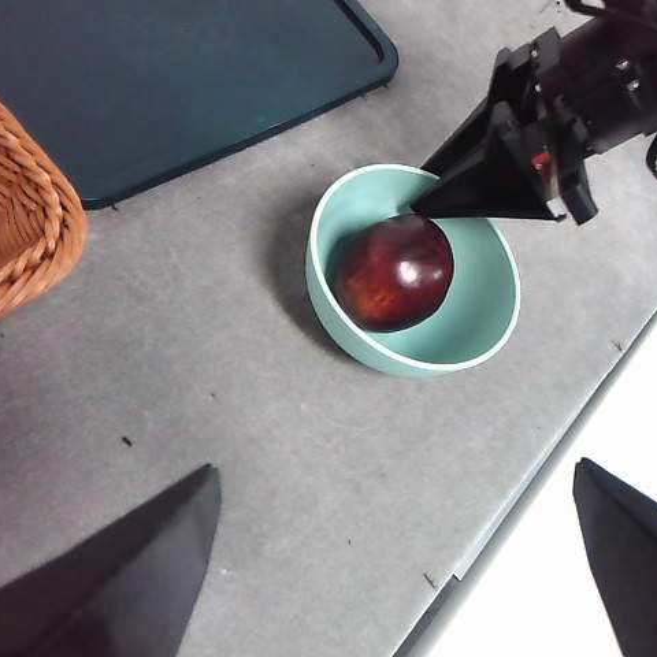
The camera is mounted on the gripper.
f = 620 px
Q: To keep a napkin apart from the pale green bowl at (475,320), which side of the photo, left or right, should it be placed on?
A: left
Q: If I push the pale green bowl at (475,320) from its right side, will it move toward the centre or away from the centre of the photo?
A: toward the centre
